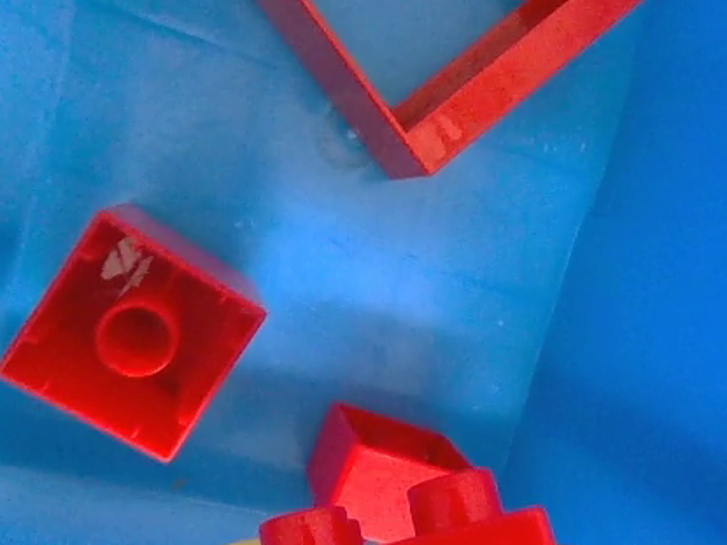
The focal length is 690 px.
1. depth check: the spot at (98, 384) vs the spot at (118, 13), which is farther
spot at (118, 13)
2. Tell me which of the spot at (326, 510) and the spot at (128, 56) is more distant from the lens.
spot at (128, 56)
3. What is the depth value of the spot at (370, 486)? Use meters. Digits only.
0.144
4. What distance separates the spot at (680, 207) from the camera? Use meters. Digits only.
0.149
